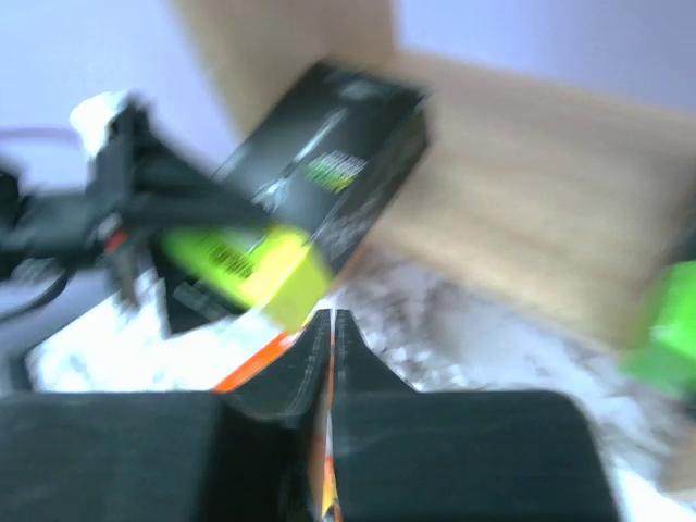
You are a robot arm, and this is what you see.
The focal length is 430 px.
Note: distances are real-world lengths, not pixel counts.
Next, the distance between the spot at pixel x=343, y=83 and the spot at pixel x=480, y=190. No need to be exact. 5in
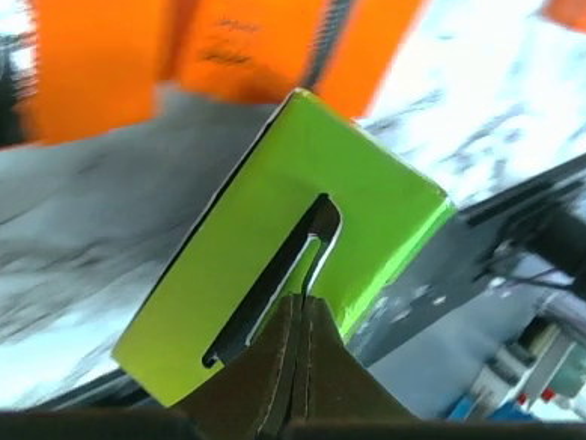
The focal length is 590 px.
Next, the distance between the spot at pixel x=23, y=262 and the spot at pixel x=268, y=169. No need to be exact. 4in
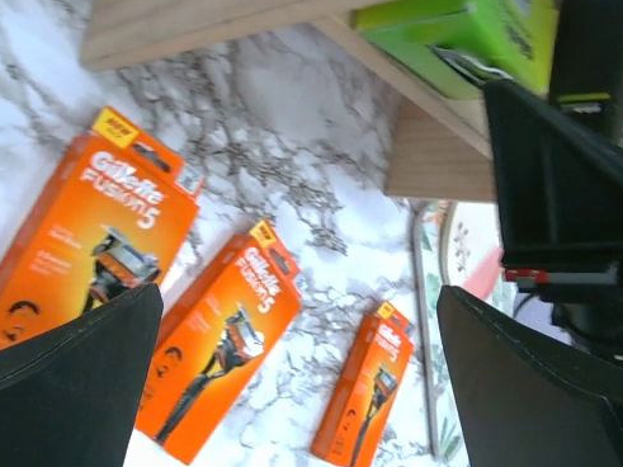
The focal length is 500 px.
Next, the distance between the spot at pixel x=459, y=392 and the spot at pixel x=175, y=281. No need to be exact. 13in
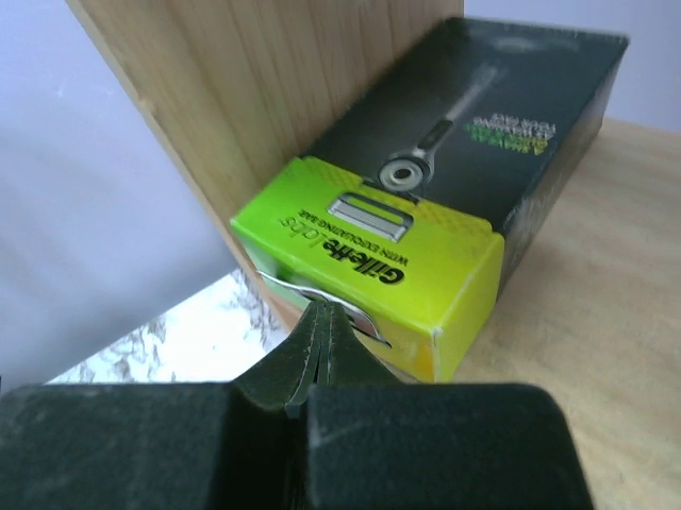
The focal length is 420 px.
Next, the distance between the spot at pixel x=640, y=232 and the spot at pixel x=143, y=142. No need to be exact. 16in
